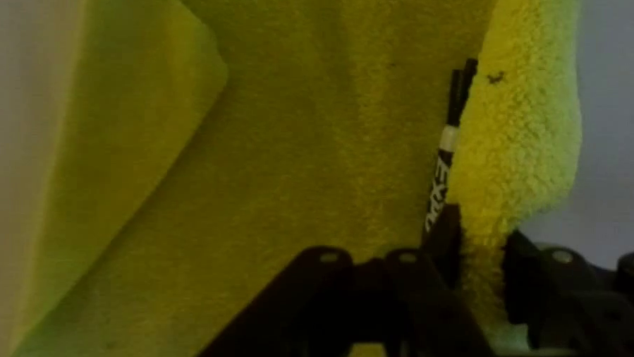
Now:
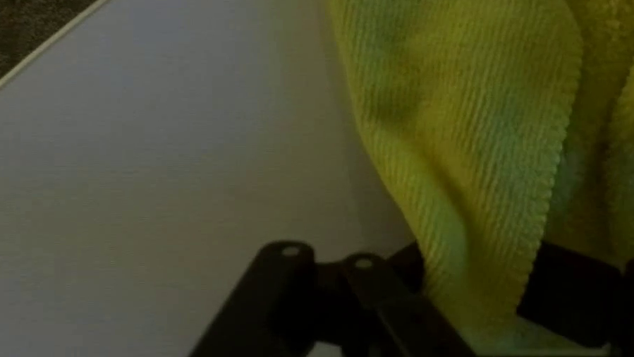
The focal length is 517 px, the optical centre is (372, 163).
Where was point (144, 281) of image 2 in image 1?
out of view
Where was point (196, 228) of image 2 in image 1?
out of view
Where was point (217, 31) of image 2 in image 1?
out of view
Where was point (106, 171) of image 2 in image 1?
out of view
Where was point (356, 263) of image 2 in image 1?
on the gripper
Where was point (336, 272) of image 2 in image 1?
on the gripper
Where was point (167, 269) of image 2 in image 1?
out of view
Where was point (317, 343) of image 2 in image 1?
on the gripper
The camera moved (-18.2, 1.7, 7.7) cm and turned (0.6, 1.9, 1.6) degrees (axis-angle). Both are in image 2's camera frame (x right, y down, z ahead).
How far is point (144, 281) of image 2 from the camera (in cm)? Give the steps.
Same point in image 1: out of view, so can't triangulate
Estimated depth: about 16.9 cm
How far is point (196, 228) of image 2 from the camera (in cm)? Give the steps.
Same point in image 1: out of view, so can't triangulate
Estimated depth: about 16.6 cm
